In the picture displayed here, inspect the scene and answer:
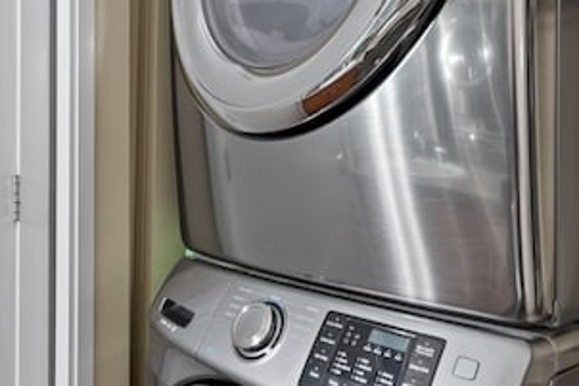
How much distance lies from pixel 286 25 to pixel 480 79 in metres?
0.36

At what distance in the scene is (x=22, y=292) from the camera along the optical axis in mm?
1359

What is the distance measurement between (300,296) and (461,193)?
313 mm

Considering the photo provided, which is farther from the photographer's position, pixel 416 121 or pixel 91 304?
pixel 91 304

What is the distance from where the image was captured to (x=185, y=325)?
1174 mm

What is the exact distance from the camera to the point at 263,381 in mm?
991

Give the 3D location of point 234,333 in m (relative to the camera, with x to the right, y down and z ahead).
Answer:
(-0.09, 0.22, 1.07)

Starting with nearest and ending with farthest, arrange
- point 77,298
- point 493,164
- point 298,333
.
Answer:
point 493,164, point 298,333, point 77,298

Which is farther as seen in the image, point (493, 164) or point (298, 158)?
point (298, 158)

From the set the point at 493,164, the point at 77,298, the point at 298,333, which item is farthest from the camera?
the point at 77,298

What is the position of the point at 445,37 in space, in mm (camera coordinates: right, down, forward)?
(188, -191, 863)

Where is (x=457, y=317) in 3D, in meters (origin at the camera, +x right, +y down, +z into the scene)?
(0.21, 0.16, 0.91)

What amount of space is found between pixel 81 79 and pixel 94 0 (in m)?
0.18

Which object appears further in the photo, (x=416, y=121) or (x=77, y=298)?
(x=77, y=298)

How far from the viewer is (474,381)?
83 cm

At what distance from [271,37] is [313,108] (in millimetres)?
201

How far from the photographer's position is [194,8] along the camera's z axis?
1168 millimetres

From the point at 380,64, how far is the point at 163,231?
0.78 meters

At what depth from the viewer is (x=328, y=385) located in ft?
3.04

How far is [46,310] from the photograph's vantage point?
1.41 meters

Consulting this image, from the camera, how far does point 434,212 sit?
89cm

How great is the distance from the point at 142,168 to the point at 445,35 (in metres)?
0.85

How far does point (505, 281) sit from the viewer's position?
85 cm
